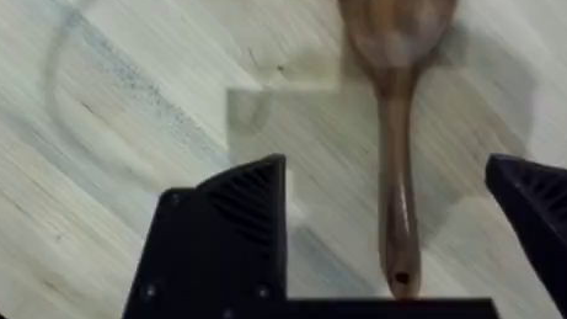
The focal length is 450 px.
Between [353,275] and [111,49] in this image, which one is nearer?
[111,49]

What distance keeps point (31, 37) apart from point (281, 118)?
6.35 inches

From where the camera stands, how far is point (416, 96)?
0.272m

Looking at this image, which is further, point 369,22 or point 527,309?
point 527,309

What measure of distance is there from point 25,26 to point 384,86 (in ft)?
0.722

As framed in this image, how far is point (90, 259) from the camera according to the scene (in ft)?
1.054

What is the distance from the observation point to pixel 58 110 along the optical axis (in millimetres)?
287

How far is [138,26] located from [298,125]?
0.374 ft

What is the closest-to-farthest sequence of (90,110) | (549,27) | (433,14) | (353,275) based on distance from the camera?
(433,14) → (549,27) → (90,110) → (353,275)

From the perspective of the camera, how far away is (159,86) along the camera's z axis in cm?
27.8

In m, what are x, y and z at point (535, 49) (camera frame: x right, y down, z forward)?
(0.148, -0.064, 0.260)

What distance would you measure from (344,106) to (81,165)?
0.582 ft

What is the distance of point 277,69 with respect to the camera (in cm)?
27.1

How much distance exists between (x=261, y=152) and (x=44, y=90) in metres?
0.143

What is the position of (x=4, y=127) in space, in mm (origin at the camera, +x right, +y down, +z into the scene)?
(-182, -21, 293)

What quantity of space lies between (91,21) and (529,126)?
0.900 ft

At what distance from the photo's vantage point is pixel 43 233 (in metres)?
0.317

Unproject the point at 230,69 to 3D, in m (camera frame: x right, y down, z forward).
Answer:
(-0.032, -0.055, 0.273)

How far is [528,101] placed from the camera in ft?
0.884

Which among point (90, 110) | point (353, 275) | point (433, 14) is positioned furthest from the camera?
point (353, 275)

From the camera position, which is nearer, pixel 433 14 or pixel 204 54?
pixel 433 14

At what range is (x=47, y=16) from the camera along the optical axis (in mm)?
269

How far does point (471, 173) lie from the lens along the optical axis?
0.935 ft
